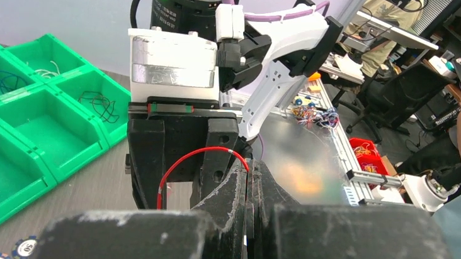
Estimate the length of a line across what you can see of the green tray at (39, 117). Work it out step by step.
Actual span ≈ 18.6 cm
Edge pixels: (17, 95), (88, 162)
Span in the image = √((88 - 17)² + (162 - 95)²) = 98 px
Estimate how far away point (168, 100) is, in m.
0.187
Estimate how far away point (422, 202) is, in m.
0.974
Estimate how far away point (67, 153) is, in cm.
57.8
